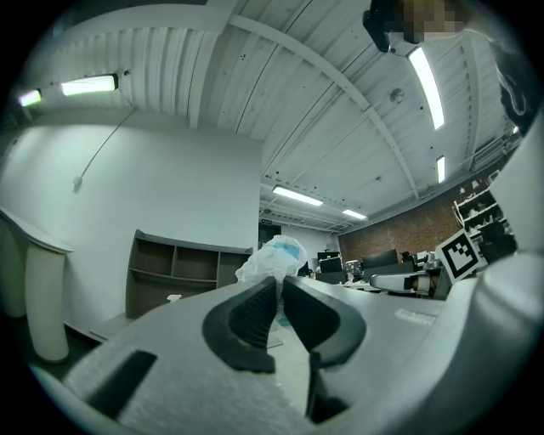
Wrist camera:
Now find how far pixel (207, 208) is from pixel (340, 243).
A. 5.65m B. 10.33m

A

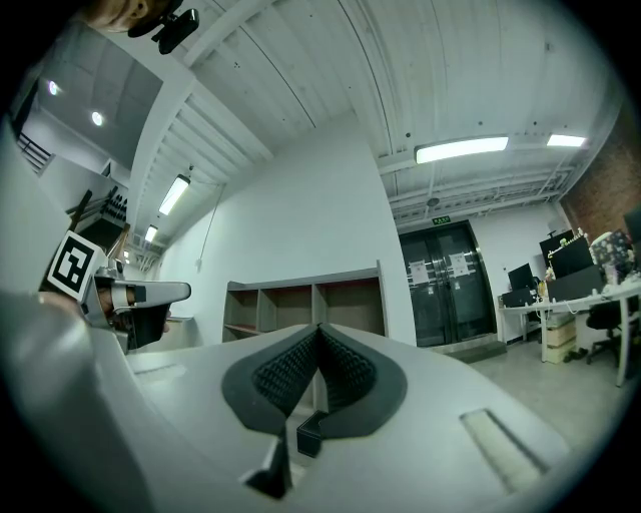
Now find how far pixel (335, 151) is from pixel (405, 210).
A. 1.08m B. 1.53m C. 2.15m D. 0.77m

C

